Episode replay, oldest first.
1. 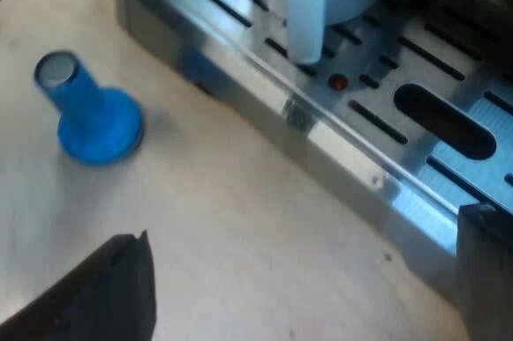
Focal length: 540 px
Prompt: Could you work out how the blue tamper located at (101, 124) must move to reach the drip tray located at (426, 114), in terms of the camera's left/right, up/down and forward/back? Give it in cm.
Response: Right: 18.4 centimetres, up: 0.5 centimetres, back: 3.4 centimetres.

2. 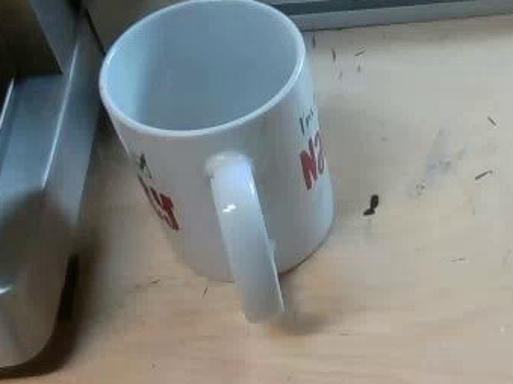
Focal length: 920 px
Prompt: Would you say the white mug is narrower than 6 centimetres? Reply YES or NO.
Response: NO.

